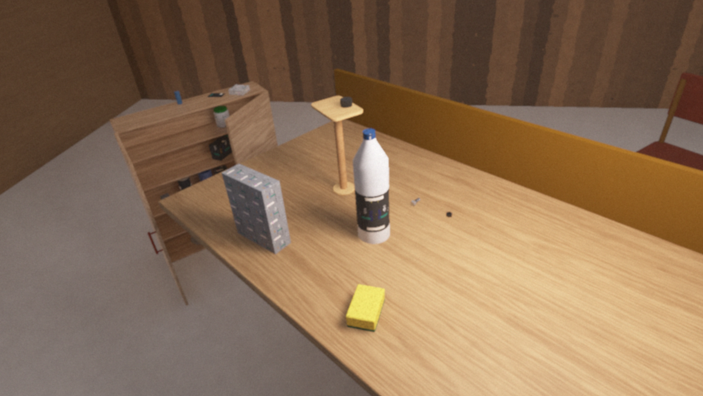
<question>Checking: how far is the box at (257, 207) from my camera right now?</question>
<answer>1.1m from the camera.</answer>
<question>Checking: how far is the point at (235, 105) from my camera right now?</question>
<answer>2.6m from the camera.</answer>
<question>Checking: how far is the sponge at (365, 308) from my camera right now?</question>
<answer>1.0m from the camera.</answer>
<question>Checking: how far is the bottle at (371, 190) from my camera right now?</question>
<answer>1.1m from the camera.</answer>
